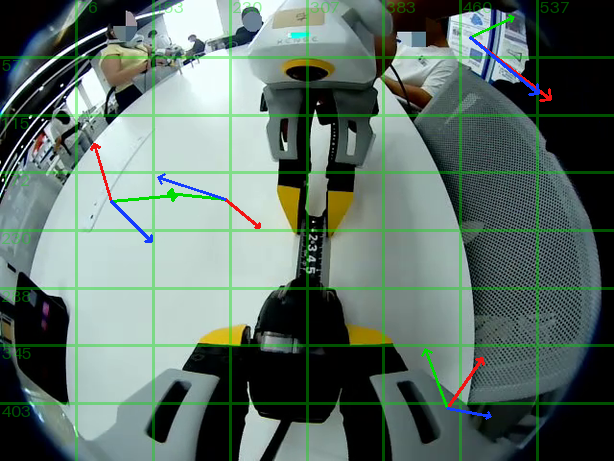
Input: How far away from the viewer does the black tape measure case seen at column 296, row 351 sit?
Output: I'd say 0.076 meters.
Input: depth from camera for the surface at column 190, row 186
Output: Somewhere near 0.239 meters.
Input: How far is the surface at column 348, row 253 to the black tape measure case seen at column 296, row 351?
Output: approx 0.123 meters
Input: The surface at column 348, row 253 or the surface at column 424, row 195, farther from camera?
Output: The surface at column 424, row 195 is further away.
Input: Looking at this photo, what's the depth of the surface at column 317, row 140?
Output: I'd say 0.264 meters.
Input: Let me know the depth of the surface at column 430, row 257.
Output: About 0.177 meters.
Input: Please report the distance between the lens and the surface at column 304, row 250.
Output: Depth: 0.181 meters.
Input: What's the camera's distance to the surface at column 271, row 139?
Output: The depth is 0.154 meters.
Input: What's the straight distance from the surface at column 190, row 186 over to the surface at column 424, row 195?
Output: Straight line: 0.302 meters.
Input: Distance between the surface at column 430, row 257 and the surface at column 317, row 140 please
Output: 0.210 meters
